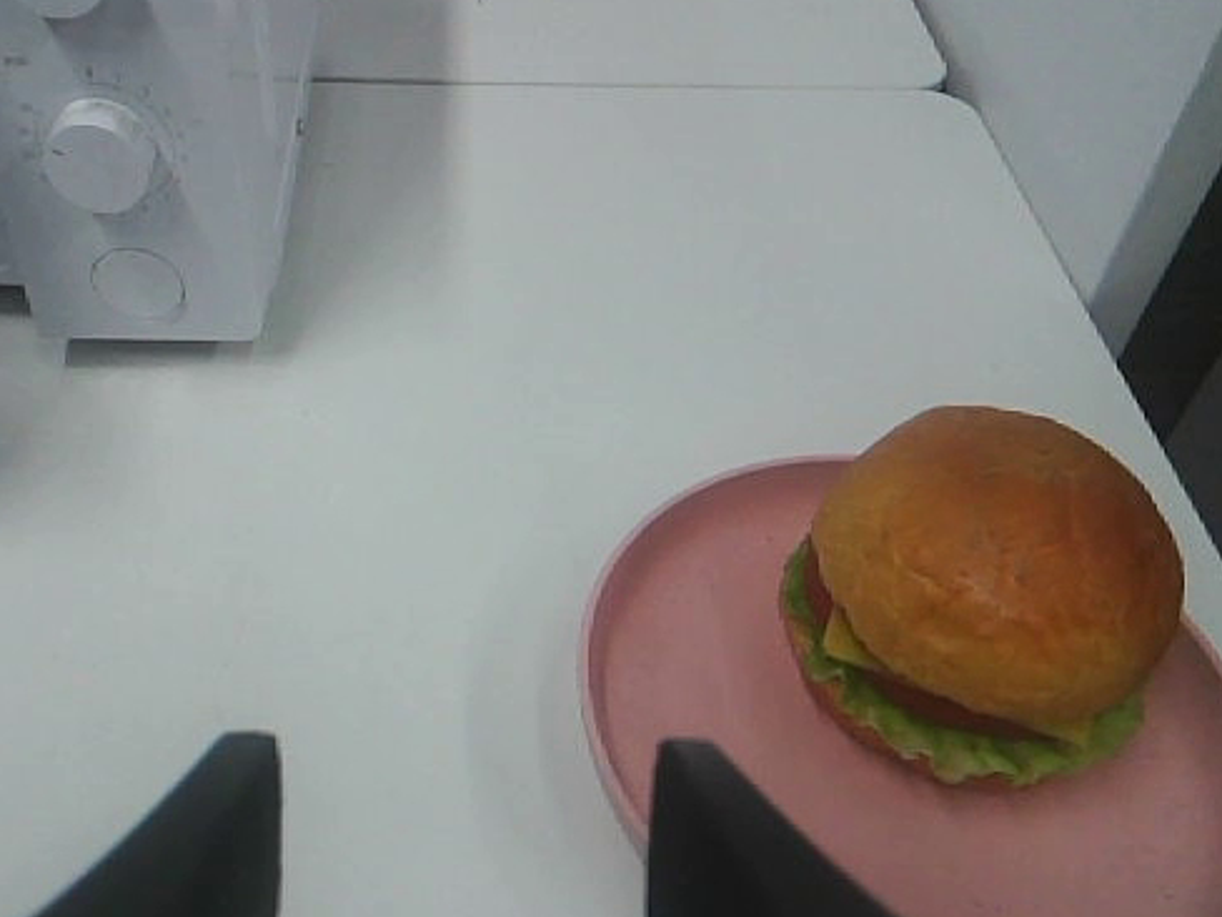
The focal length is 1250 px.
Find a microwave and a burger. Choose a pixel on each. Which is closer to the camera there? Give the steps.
Microwave: pixel (58, 119), depth ≈ 43.6 cm
Burger: pixel (982, 592), depth ≈ 34.4 cm
Depths: 34.4 < 43.6
Closer: burger
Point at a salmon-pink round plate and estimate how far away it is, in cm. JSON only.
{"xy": [1093, 888], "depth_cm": 36.9}
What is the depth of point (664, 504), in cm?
43.6
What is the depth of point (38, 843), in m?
0.384
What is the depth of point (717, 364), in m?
0.537
